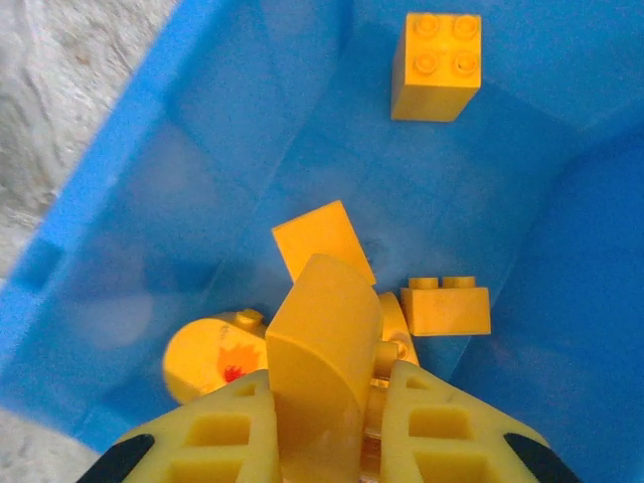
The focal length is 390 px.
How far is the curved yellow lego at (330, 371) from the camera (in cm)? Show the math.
True size ≈ 2.0 cm
Opposite edges: (268, 362), (370, 377)
Size in pixels = √((370 − 268)² + (377 − 362)²) = 103 px
Distance = focal length × true size / size in pixels = 390 × 2.0 / 103 = 7.6 cm
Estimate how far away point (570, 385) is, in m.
0.116
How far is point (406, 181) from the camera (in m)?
0.199
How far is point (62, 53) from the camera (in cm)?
21.1
